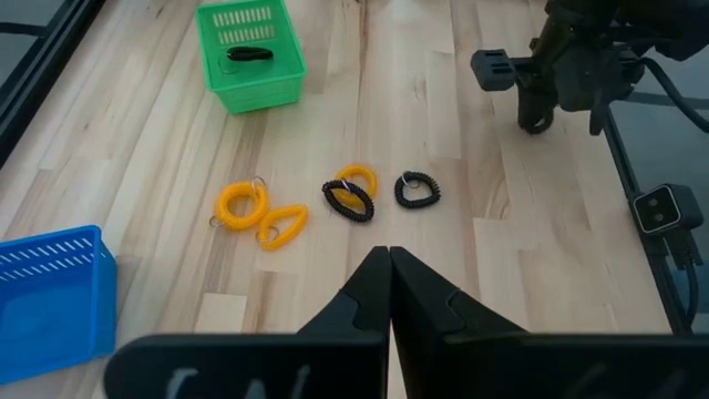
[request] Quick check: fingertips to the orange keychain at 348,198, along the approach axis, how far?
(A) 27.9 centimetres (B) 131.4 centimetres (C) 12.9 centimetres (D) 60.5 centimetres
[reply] (A)
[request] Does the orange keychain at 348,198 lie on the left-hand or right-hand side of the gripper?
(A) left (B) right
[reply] (A)
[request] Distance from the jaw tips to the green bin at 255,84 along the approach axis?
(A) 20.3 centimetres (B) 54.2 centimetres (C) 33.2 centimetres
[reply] (C)
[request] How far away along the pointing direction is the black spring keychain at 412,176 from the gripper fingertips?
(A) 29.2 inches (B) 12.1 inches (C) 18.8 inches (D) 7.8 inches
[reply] (B)
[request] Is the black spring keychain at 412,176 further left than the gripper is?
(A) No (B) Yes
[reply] (A)
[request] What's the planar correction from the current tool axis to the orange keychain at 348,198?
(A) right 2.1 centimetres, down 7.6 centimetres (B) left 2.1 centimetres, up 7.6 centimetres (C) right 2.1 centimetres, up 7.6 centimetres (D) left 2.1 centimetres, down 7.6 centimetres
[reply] (D)
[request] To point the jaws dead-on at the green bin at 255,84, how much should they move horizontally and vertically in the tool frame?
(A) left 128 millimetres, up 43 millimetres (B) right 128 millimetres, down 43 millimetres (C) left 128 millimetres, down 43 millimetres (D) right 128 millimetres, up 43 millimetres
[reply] (A)
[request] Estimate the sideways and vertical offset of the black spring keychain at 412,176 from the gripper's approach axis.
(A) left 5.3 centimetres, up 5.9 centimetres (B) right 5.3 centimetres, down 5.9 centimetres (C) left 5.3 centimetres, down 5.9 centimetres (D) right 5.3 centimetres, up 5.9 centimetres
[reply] (B)
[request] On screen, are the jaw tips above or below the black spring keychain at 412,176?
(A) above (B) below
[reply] (B)
